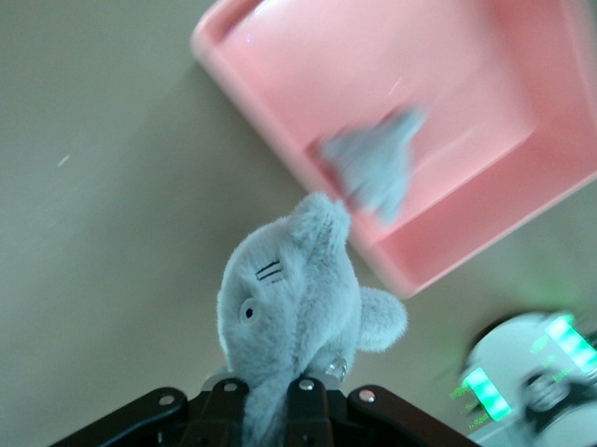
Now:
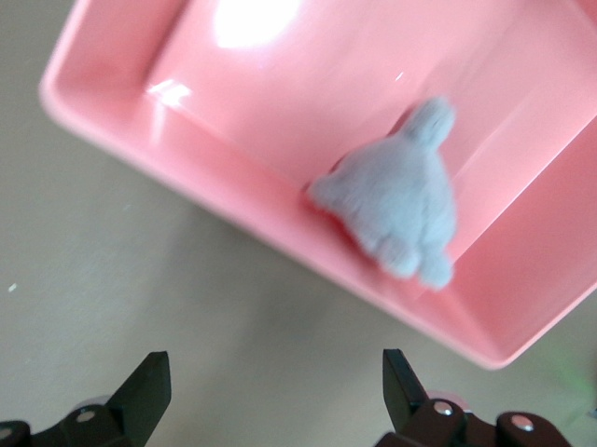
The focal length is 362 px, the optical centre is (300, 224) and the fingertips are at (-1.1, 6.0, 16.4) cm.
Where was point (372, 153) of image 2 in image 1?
[365, 131]
